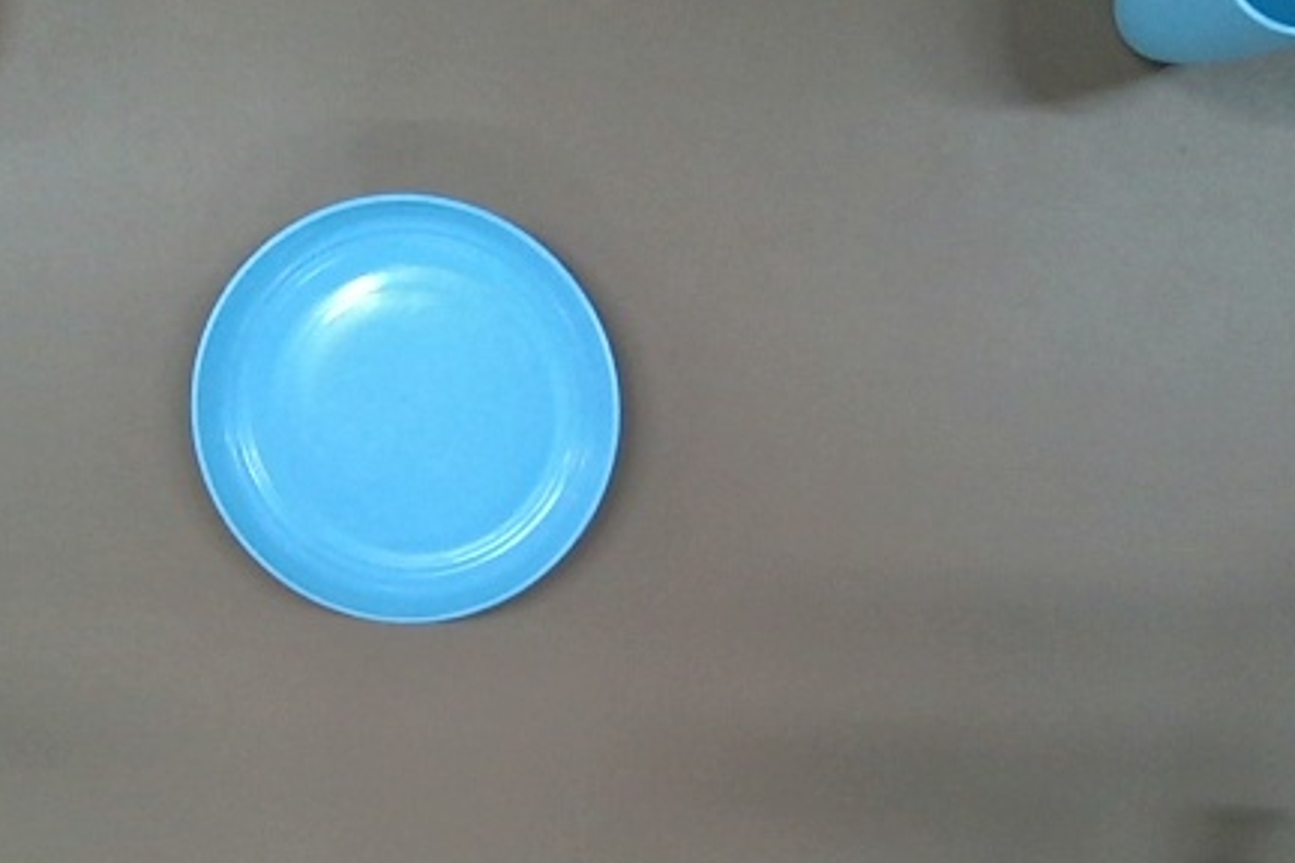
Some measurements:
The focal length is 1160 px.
**Question:** What's the actual width across the blue plate near (403, 370)?
**Answer:** approximately 199 mm

**Question:** Where along the depth axis is the blue plate near (403, 370), counting from the camera?
**Answer:** approximately 550 mm

